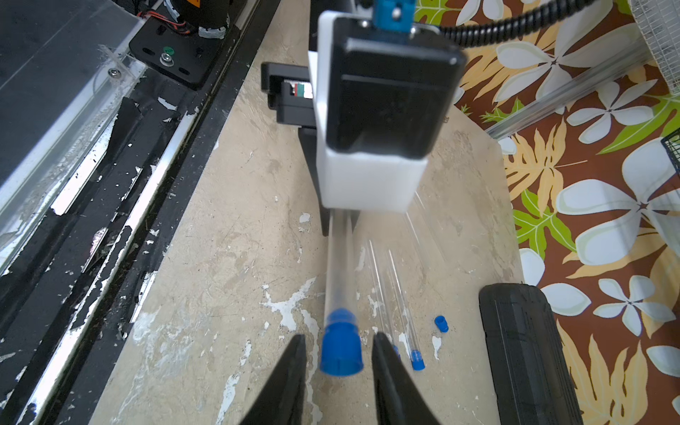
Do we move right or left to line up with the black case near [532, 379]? right
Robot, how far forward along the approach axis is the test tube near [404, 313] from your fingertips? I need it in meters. 0.192 meters
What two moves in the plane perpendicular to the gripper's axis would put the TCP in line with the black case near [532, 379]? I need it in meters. right: 0.296 meters / down: 0.290 meters
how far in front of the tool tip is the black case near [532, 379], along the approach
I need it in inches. 6.2 inches
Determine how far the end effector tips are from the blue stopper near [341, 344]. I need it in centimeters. 0.4 centimeters
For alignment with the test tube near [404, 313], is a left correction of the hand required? no
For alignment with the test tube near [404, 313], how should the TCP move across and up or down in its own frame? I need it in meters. right: 0.096 meters / down: 0.196 meters
